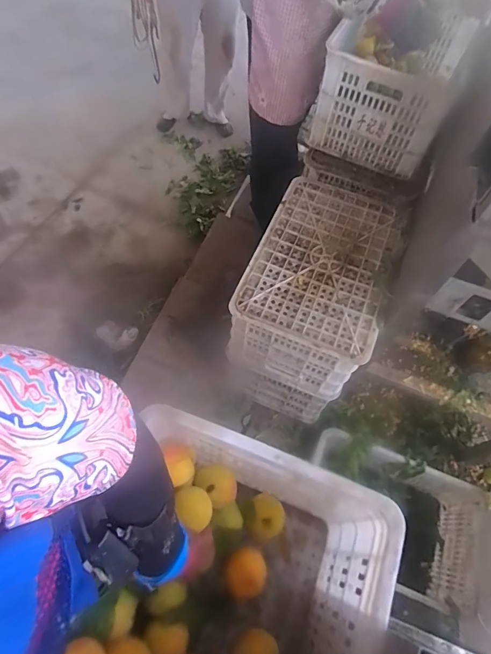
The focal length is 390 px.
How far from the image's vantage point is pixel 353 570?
0.542 meters

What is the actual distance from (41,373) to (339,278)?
821 millimetres

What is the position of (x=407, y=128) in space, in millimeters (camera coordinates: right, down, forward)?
(426, -523, 1015)

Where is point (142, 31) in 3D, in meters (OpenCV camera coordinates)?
(-0.487, -1.397, 1.827)

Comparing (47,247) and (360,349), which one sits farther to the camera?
(47,247)

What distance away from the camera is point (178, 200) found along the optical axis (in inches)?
79.09

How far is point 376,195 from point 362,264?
0.849ft

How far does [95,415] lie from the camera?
26.3 cm

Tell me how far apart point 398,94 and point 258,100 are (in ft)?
1.341

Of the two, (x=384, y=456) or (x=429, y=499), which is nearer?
(x=384, y=456)

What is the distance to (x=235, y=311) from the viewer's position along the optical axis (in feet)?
3.011

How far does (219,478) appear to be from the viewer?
24.83 inches

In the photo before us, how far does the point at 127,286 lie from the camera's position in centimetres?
169.4

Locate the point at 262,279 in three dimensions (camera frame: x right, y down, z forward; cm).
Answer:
(4.1, -11.6, 94.4)

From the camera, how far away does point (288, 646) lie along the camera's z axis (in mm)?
636

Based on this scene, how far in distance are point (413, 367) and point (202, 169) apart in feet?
4.850

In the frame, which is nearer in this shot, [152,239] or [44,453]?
[44,453]

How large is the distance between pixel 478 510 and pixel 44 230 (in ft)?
6.725

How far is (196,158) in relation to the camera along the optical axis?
209.9 cm

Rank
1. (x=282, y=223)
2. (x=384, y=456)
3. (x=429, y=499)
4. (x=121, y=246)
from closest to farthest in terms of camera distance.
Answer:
1. (x=282, y=223)
2. (x=384, y=456)
3. (x=429, y=499)
4. (x=121, y=246)

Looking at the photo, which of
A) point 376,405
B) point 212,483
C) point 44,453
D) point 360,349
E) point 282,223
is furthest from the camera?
point 376,405

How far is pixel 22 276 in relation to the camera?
1612 mm

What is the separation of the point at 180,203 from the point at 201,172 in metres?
0.259
